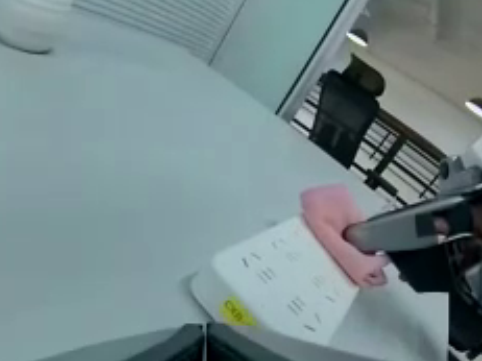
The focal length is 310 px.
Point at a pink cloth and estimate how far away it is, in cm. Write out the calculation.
Location: (328, 207)
Edges: (316, 189), (373, 284)
Size in pixels = sqrt((373 - 316)**2 + (284 - 189)**2) = 111 px
Actual size ~ 10.1 cm
Depth = focal length * actual size / size in pixels = 310 * 10.1 / 111 = 28.2 cm
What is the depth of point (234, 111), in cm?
65.0
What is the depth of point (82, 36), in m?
0.58
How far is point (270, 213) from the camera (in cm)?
33.2
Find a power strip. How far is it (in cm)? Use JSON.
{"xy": [278, 280], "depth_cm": 19.2}
